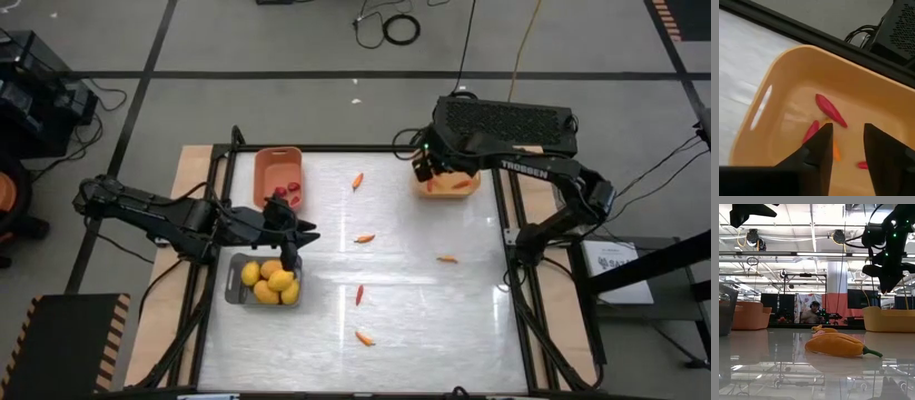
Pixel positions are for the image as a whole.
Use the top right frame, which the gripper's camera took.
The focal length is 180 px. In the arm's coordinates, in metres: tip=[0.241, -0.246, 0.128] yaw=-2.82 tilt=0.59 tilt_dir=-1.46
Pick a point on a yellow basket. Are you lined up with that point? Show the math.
Yellow basket: pixel (783, 71)
Spot straight below the gripper: (827, 134)
Offset right in the picture: about -0.053 m
Offset up in the picture: about 0.061 m
Picture right, in the arm's axes = (cos(yaw), sin(yaw)) = (cos(-2.82), sin(-2.82)) = (-0.949, -0.316)
Picture up, in the arm's axes = (-sin(yaw), cos(yaw)) = (0.316, -0.949)
Move = offset right * picture right + offset up * picture up = -0.053 * (-0.949, -0.316) + 0.061 * (0.316, -0.949) = (0.070, -0.041) m
Target = tip + move = (0.241, -0.246) + (0.070, -0.041) = (0.311, -0.287) m
Distance to move = sqrt(0.070^2 + (-0.041)^2) = 0.081 m
Lined up (within 0.02 m)? 0.081 >= 0.02, so no
